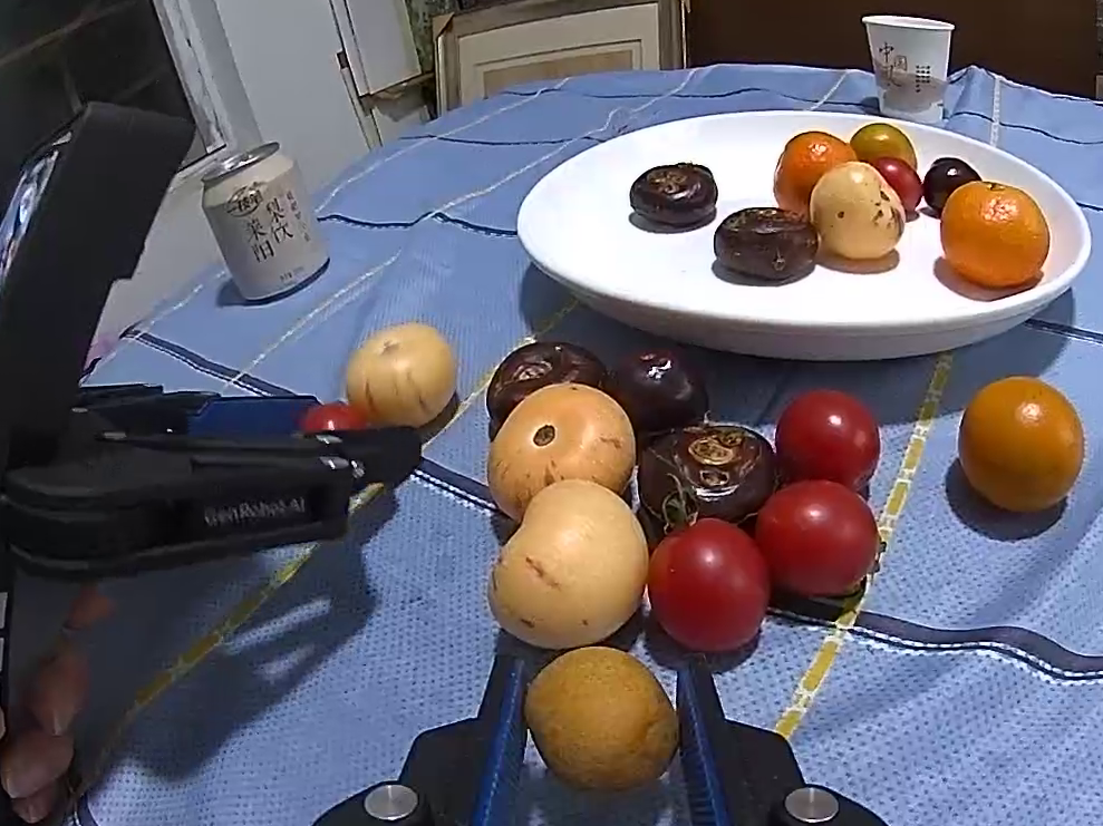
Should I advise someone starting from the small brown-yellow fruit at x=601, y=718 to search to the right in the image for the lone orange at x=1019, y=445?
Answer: yes
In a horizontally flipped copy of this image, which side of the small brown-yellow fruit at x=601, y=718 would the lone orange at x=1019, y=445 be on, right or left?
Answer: left
